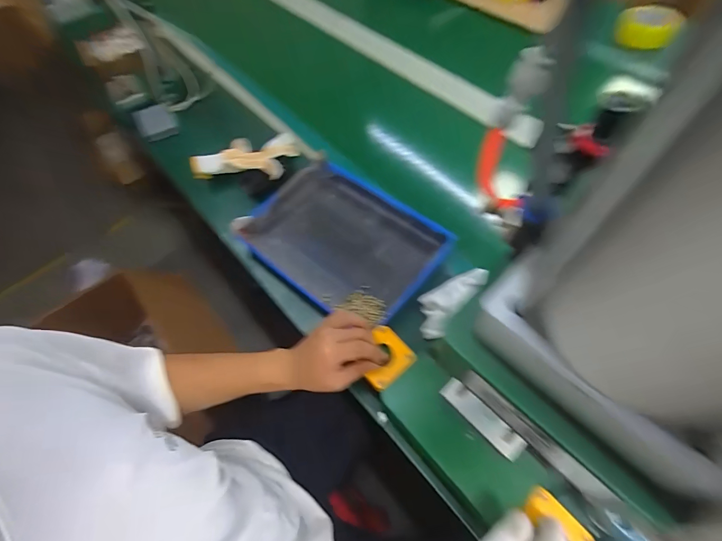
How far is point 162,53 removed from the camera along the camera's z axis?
37.04 inches

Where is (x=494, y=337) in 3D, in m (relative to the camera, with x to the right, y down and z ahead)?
(0.067, 0.033, 0.180)

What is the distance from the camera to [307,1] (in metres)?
1.074

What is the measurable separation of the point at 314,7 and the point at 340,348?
1.058 meters

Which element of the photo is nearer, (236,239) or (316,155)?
(236,239)

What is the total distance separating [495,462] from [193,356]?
0.410 m

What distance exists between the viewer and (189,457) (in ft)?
1.043

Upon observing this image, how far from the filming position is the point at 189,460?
0.315m

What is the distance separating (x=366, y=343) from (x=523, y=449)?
21.5 centimetres

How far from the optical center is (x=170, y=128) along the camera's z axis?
82.8 centimetres

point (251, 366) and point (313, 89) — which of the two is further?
point (313, 89)

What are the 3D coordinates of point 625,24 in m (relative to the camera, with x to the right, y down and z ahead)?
(0.074, -0.069, 0.101)

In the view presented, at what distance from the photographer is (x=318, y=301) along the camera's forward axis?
1.900ft

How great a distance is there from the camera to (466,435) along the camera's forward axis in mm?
435

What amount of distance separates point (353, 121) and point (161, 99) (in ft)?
3.044

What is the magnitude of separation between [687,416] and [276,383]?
434 millimetres

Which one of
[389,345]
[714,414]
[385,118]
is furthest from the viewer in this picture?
[385,118]

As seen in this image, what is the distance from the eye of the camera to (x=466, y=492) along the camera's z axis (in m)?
0.402

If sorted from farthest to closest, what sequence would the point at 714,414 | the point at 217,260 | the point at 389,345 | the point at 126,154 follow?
the point at 217,260 → the point at 126,154 → the point at 389,345 → the point at 714,414

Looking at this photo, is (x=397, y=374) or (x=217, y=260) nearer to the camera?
(x=397, y=374)

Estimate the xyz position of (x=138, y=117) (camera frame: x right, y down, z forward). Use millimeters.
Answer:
(-518, -356, 838)

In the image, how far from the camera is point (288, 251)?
2.167 feet

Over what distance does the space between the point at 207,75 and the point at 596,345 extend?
1.090 m
